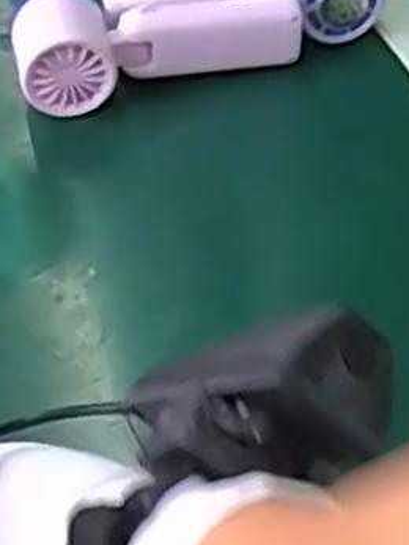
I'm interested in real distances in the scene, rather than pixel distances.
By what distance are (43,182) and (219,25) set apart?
14.1cm

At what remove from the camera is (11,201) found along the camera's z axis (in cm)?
55.2

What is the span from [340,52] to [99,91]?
6.23 inches

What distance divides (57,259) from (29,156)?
3.66 inches

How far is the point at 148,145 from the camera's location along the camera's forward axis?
0.59 meters

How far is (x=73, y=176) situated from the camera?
0.56 m

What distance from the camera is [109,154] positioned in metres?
0.58

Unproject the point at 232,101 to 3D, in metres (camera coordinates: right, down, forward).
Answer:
(0.017, -0.103, 0.620)

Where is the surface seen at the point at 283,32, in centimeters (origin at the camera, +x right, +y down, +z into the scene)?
(4.7, -14.1, 60.5)

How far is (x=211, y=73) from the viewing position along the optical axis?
24.42 inches

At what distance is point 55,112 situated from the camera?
59.9 cm

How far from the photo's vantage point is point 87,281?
50.3cm

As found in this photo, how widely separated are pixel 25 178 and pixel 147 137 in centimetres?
7.6

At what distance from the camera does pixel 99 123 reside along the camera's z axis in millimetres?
606

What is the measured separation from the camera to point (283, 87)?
2.077 feet

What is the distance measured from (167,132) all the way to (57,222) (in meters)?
0.10

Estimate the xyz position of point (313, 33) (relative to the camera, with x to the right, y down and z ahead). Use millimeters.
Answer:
(66, -145, 625)
